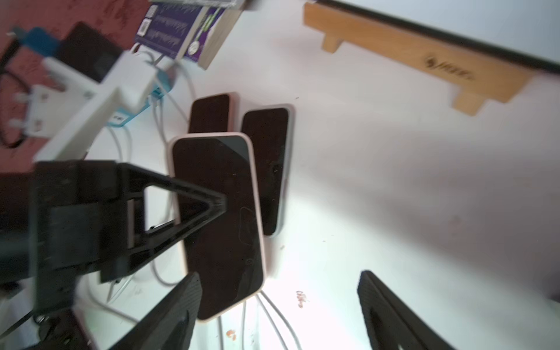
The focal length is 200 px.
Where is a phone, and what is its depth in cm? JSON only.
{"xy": [211, 159], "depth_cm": 18.0}
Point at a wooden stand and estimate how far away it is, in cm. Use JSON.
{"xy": [488, 78], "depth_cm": 13.0}
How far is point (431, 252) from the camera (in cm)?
16.6
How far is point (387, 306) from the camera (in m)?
0.072
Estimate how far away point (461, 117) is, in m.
0.178
